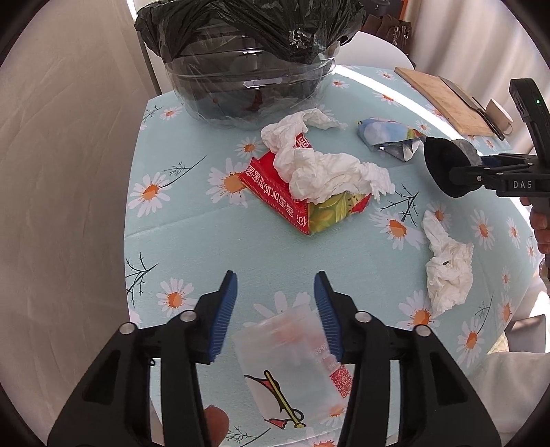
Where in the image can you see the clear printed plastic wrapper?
(292, 364)

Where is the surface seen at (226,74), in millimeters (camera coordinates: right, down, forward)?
(-48, -148, 169)

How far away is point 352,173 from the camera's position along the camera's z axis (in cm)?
17.6

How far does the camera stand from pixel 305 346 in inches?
6.01

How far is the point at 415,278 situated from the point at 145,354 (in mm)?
223

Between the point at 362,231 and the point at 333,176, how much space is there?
0.064 metres

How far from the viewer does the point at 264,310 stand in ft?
0.547

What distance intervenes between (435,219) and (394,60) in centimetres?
53.6

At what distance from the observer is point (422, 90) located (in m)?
0.330

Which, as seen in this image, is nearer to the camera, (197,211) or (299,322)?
(299,322)

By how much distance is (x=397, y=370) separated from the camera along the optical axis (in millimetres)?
136

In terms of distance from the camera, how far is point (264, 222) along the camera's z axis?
201 mm

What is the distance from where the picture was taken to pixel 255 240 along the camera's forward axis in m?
0.193

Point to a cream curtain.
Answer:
[62, 171]

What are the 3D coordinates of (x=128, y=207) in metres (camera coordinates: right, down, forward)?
(-0.177, -0.020, 0.211)

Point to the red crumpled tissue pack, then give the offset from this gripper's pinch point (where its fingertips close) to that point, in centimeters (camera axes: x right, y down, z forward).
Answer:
[275, 192], offset (0.1, -6.3, 5.7)

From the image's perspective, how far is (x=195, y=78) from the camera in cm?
17.8

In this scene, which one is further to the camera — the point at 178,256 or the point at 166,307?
the point at 178,256

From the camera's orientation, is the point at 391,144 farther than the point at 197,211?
Yes

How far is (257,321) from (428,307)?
0.554 ft
